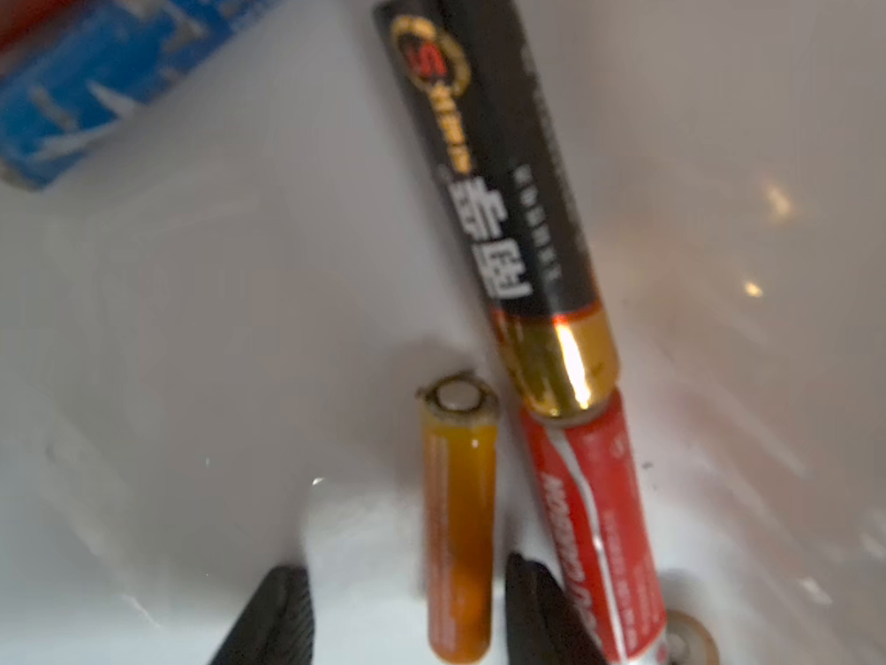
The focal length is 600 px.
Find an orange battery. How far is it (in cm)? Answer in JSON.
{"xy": [459, 521], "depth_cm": 8.8}
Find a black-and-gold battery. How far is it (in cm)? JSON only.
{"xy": [499, 180], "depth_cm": 6.7}
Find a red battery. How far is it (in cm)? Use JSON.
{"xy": [593, 531], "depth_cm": 8.5}
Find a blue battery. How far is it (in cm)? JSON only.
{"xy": [151, 16], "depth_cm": 5.9}
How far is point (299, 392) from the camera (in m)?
0.09
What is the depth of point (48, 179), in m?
0.07
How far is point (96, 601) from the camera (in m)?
0.09
